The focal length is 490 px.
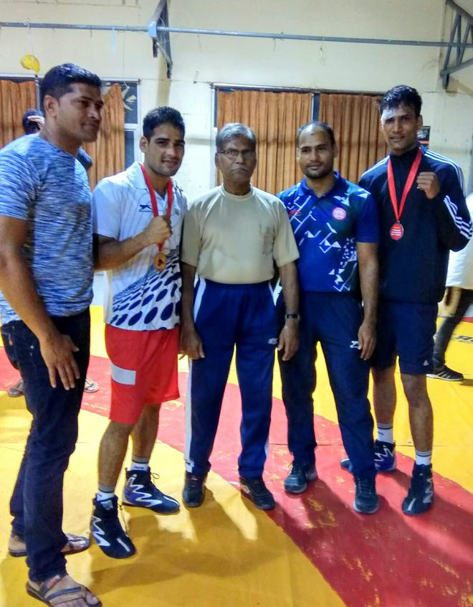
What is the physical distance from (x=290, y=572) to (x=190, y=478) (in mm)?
652

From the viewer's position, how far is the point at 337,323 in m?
2.24

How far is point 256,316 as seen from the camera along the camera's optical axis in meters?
2.22

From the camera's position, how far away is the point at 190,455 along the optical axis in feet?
7.61

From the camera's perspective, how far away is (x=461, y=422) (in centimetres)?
320

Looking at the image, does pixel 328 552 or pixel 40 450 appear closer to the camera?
pixel 40 450

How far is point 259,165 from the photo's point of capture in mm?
7875

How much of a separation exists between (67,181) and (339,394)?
151 cm

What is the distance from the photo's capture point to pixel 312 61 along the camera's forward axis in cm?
764

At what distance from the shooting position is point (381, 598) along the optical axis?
5.75 feet

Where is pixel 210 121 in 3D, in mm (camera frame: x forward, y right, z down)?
(7727, -415, -2881)

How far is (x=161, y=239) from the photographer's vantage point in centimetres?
179

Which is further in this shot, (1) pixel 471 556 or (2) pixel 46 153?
(1) pixel 471 556

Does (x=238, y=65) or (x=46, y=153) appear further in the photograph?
(x=238, y=65)

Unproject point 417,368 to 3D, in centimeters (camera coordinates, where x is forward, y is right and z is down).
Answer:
(227, 84, 30)

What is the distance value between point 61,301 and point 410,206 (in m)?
1.58

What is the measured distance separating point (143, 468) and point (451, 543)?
139 cm

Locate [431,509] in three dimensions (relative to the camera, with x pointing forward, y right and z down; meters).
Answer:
(2.29, 0.92, 0.97)

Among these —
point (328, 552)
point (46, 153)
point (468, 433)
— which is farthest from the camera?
point (468, 433)

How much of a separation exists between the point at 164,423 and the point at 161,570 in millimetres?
1284

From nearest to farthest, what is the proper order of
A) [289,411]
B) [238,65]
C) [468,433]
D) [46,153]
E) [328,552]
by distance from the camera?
1. [46,153]
2. [328,552]
3. [289,411]
4. [468,433]
5. [238,65]

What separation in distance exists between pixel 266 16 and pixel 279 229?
6590 mm

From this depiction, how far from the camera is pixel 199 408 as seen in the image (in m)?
2.27
